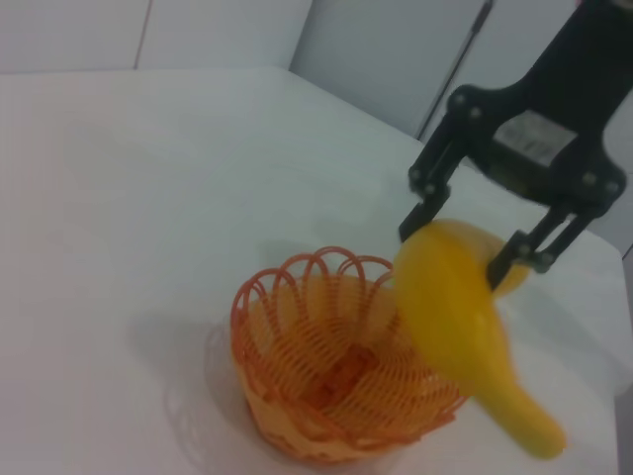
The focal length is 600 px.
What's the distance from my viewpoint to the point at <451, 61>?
90.5 centimeters
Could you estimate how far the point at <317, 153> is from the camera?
67.3 centimeters
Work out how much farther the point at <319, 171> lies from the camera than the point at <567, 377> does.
17.2 centimeters
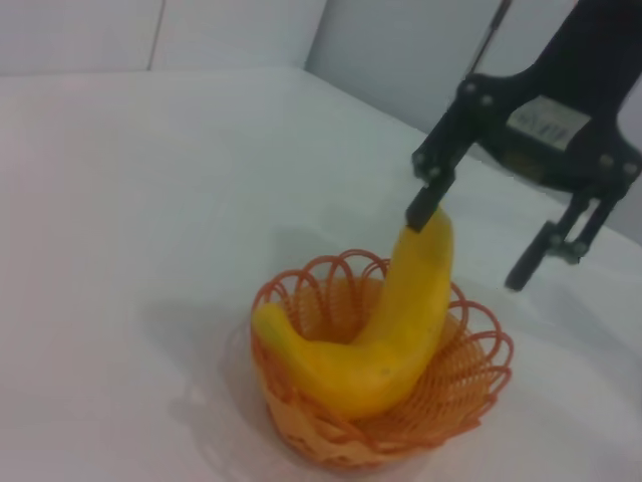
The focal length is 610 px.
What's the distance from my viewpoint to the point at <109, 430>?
25.9 centimeters
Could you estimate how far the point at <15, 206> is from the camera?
37.0 centimeters
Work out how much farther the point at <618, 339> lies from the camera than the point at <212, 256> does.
12.4 centimeters
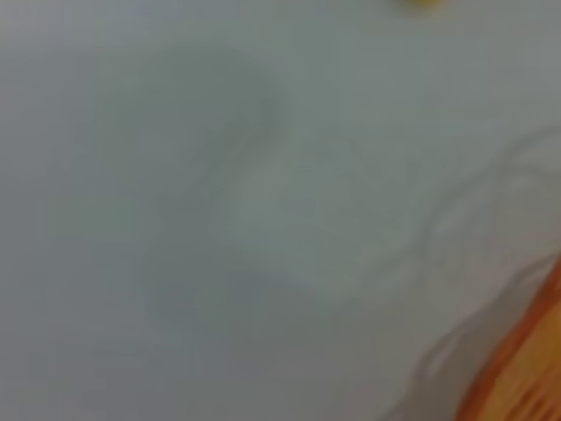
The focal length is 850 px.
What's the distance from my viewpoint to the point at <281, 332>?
25.6 centimeters
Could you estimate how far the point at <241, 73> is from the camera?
28.1 centimeters
